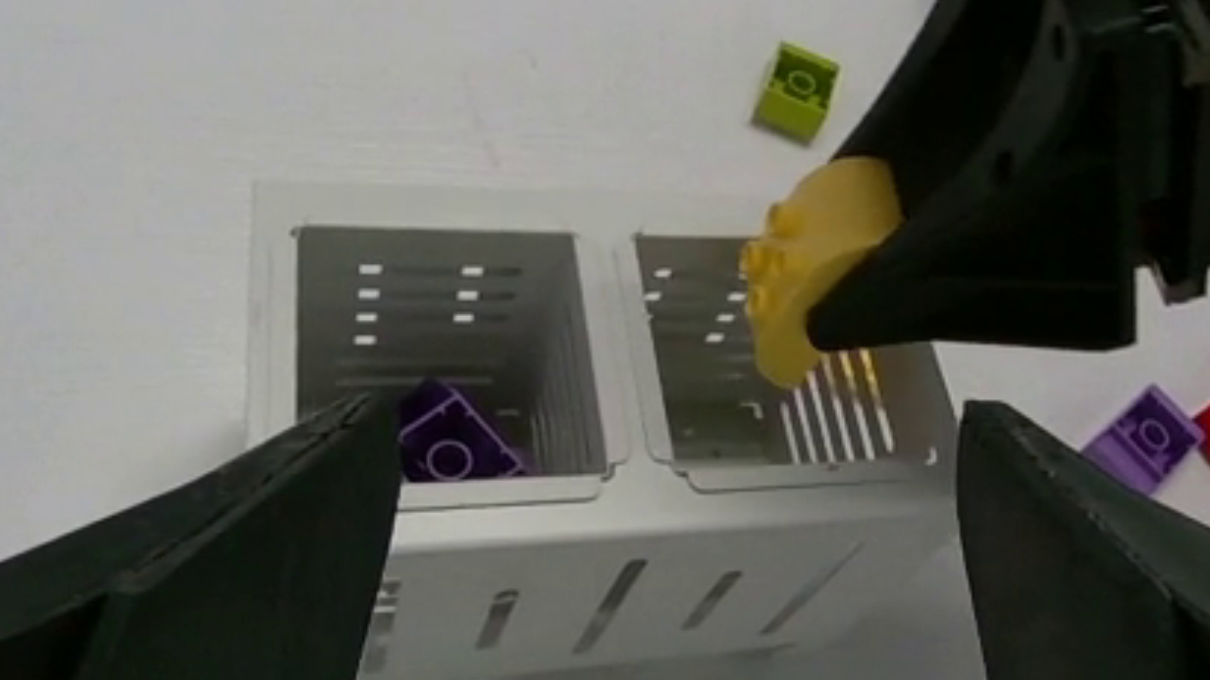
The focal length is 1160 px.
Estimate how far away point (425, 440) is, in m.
0.359
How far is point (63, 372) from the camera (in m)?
0.393
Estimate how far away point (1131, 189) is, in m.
0.238
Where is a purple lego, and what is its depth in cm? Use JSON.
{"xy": [1152, 437], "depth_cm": 49.6}
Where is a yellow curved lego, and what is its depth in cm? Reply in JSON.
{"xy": [837, 216], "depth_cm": 29.3}
